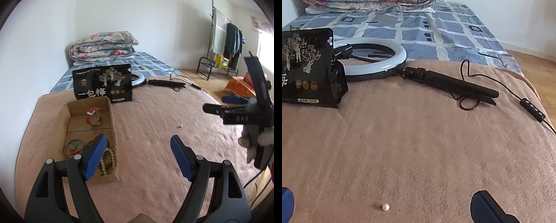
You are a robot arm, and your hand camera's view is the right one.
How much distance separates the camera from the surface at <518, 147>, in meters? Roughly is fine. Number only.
0.35
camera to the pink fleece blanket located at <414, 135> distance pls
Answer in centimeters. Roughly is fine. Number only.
35
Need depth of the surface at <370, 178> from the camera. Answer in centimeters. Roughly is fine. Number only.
28
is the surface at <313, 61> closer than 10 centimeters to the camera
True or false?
False
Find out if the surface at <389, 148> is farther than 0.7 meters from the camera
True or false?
False
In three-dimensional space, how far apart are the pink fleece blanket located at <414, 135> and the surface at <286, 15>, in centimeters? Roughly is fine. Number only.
100
